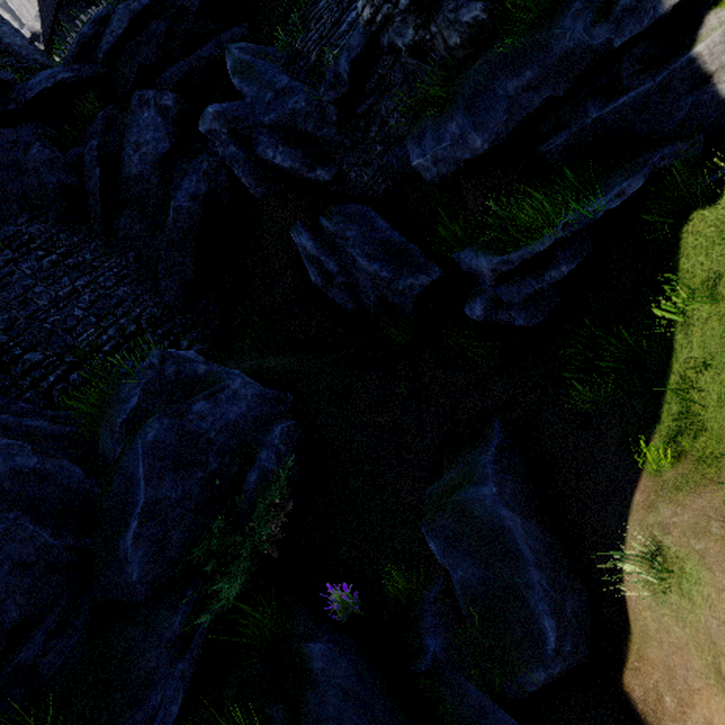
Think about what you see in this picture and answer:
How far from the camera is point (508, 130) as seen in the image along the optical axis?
288 inches

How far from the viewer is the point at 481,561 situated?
20.4 feet

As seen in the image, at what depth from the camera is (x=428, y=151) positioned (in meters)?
8.74

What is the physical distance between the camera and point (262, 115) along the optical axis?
1191cm

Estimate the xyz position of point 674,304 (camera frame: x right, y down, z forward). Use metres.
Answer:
(3.72, -0.71, 6.36)

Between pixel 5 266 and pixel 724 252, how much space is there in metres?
15.6

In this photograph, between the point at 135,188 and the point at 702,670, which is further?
the point at 135,188

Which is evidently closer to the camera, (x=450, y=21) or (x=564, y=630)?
(x=564, y=630)

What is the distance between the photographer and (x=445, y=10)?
7620 mm

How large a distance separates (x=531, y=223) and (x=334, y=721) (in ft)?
20.6

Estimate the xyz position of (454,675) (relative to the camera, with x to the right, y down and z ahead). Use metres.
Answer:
(1.01, 3.52, 5.78)

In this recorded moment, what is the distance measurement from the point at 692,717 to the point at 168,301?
14.7 metres

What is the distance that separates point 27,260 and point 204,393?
28.6ft

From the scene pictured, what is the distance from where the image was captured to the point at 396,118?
993cm

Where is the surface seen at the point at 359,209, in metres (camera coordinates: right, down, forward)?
(-0.12, -3.39, 11.02)

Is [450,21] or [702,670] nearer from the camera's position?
[702,670]

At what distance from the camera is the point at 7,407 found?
9.88 m

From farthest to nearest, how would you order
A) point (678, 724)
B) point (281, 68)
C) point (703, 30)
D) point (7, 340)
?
1. point (281, 68)
2. point (7, 340)
3. point (703, 30)
4. point (678, 724)

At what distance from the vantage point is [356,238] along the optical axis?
1066cm

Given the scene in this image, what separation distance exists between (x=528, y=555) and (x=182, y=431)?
552 centimetres

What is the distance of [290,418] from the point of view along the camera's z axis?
958cm

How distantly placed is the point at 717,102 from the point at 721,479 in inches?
163

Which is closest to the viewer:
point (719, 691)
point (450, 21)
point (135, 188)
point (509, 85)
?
point (719, 691)
